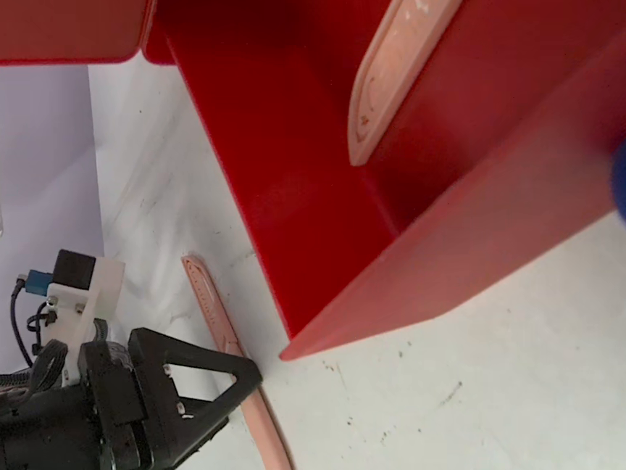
### Which is the closer of the two, the spot at pixel (162, 129) or the spot at pixel (277, 117)?
Pretty sure it's the spot at pixel (277, 117).

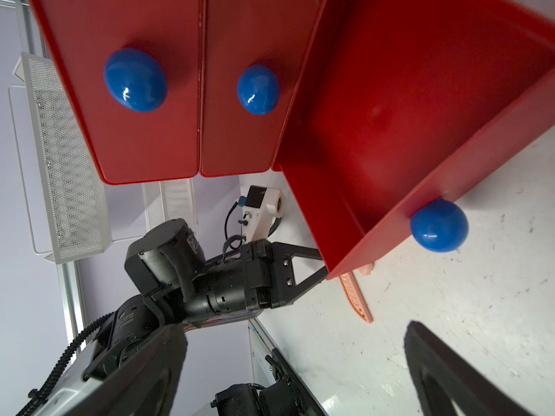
### Which is the closer of the two, the spot at pixel (177, 230) or the spot at pixel (550, 24)?
Pretty sure it's the spot at pixel (550, 24).

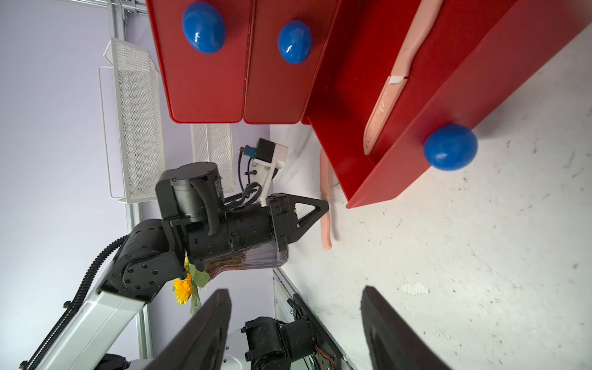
### Which is the closer of the two, the spot at pixel (56, 333) or the spot at pixel (250, 82)?
Pretty sure it's the spot at pixel (250, 82).

